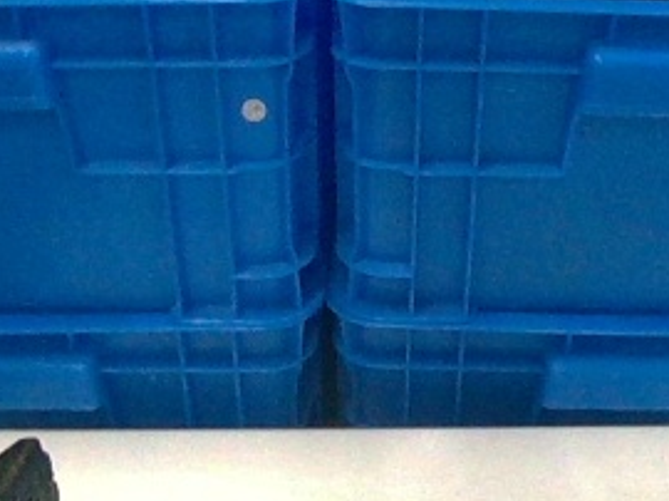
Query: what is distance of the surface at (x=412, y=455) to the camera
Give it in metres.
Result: Roughly 0.469 meters
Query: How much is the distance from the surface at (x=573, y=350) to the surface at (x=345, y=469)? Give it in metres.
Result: Roughly 0.124 meters
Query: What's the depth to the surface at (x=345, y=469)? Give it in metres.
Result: Roughly 0.462 meters
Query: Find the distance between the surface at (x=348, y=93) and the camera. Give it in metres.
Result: Roughly 0.429 meters
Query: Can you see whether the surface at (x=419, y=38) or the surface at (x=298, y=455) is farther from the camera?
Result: The surface at (x=298, y=455)
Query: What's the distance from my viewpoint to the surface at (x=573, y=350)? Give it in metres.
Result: Roughly 0.481 meters
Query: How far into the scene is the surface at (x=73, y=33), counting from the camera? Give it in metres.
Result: Roughly 0.400 meters
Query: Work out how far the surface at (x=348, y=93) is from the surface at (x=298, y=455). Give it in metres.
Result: Roughly 0.171 meters
